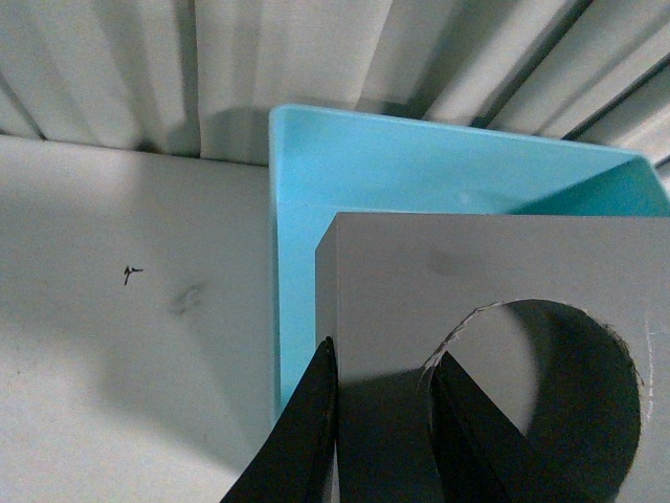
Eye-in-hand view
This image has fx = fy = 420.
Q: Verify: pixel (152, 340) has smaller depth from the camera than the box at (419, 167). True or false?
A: true
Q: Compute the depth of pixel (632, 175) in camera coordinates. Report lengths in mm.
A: about 350 millimeters
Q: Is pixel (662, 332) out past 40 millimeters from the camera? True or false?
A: true
